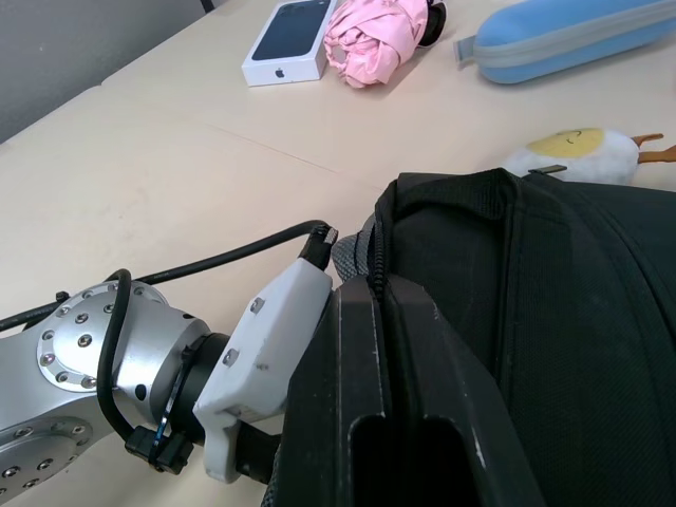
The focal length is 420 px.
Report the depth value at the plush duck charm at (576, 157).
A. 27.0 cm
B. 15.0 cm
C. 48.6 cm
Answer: A
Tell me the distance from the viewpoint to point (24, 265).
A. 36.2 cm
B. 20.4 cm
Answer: A
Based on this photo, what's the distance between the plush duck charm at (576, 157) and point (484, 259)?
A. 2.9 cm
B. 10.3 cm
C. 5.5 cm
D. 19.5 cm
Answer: D
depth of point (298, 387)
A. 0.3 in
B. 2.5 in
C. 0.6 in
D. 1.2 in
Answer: B
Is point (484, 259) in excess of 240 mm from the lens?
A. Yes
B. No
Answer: B
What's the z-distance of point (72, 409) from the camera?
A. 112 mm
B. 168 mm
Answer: B
